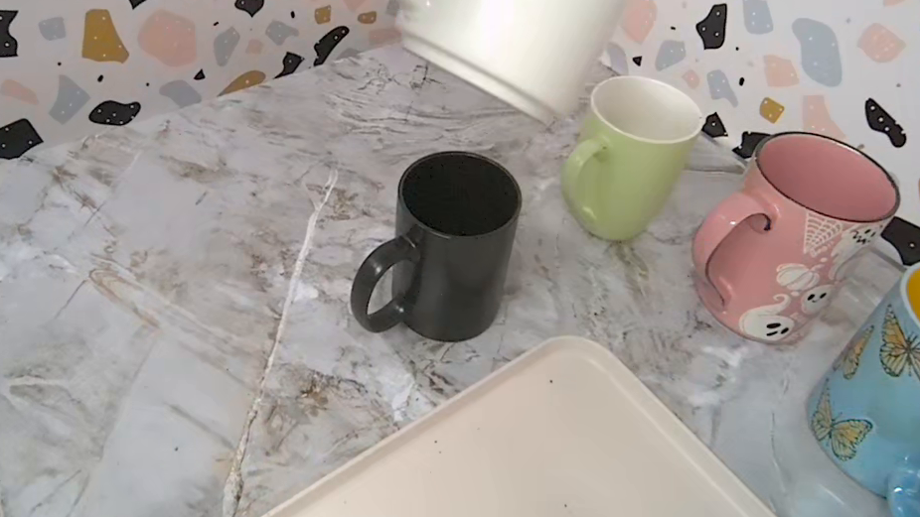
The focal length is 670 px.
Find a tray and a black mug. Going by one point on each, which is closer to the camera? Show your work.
Tray: at (553, 476), depth ≈ 40.0 cm
Black mug: at (461, 199), depth ≈ 47.3 cm
Compare the depths: 40.0 < 47.3
Closer: tray
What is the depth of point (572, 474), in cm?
40.2
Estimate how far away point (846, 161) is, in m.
0.45
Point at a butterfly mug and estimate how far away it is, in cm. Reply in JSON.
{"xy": [905, 373], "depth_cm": 36.0}
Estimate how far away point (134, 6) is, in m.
0.63
